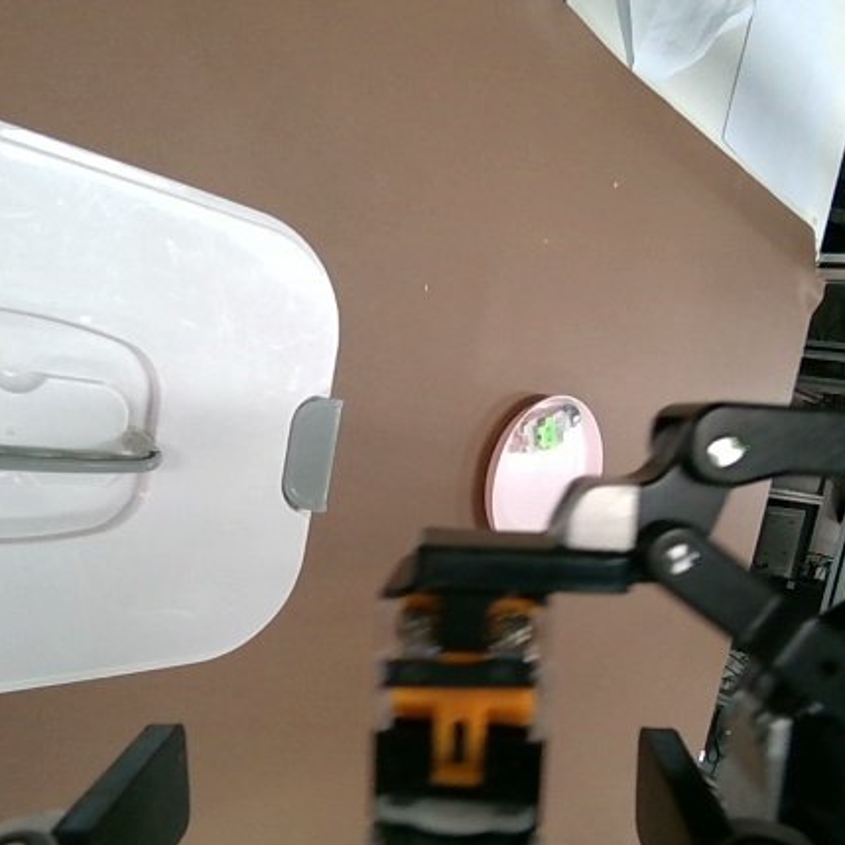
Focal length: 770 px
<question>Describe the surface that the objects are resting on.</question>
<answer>A plain brown tabletop.</answer>
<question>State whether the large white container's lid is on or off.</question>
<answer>The lid is on, covering the container.</answer>
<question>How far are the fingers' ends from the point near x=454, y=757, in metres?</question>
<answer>0.010 m</answer>
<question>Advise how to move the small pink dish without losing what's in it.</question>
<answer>Grip it by the rim and keep it level so the small items inside don't slide out.</answer>
